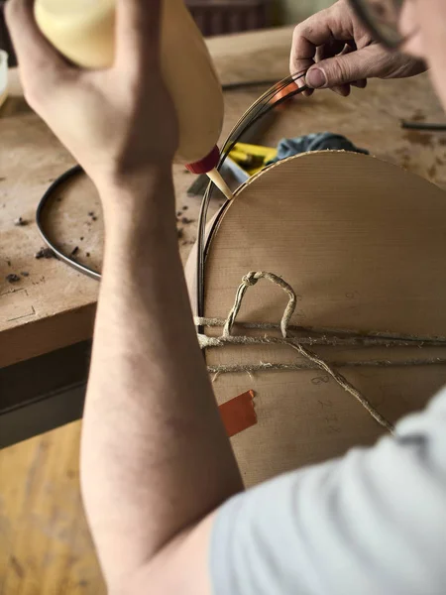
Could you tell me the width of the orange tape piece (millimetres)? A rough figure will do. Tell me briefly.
39 mm

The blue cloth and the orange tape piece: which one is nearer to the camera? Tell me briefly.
Pretty sure it's the orange tape piece.

